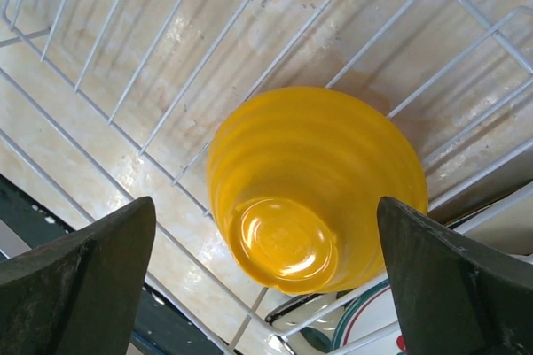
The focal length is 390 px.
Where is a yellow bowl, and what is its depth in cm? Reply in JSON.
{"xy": [313, 175], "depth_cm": 16.9}
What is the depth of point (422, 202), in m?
0.19
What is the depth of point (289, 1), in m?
0.21
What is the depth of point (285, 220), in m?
0.17
